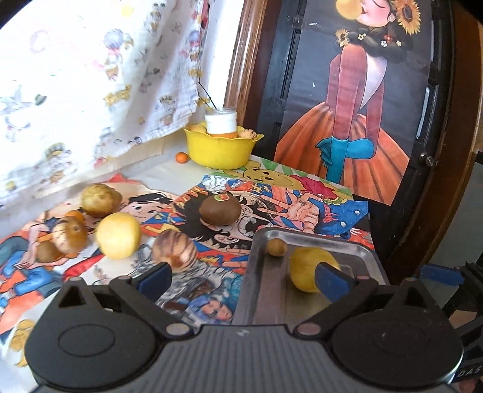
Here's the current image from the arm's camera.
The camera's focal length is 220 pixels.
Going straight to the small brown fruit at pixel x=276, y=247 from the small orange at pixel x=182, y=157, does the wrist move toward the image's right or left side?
right
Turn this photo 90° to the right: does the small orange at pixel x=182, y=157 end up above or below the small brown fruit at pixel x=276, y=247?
above
